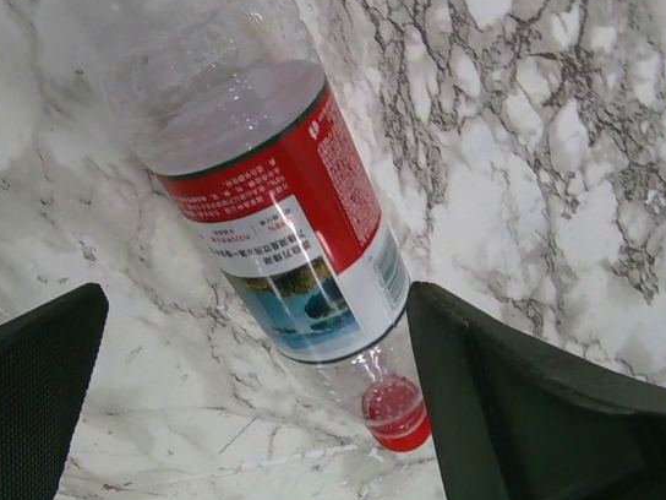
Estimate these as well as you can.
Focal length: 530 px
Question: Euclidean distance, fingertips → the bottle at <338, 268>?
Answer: approx. 3 cm

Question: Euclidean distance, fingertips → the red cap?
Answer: approx. 14 cm

